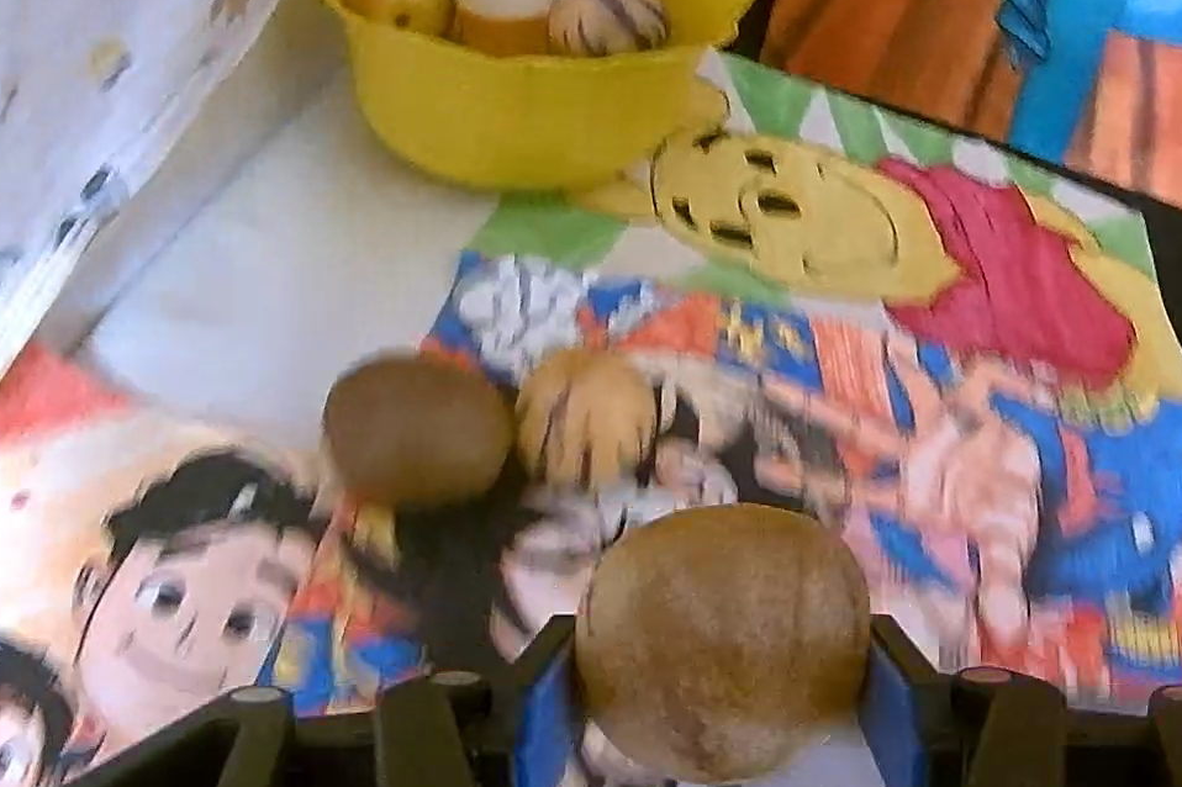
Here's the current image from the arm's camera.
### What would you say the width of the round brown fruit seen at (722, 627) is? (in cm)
About 4.3 centimetres.

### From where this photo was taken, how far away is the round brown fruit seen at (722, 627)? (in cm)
About 12.6 centimetres.

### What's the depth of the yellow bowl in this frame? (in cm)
About 37.1 centimetres.

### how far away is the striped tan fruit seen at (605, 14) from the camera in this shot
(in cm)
About 34.3 centimetres.

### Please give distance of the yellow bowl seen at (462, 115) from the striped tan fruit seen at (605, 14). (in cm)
About 7.8 centimetres.

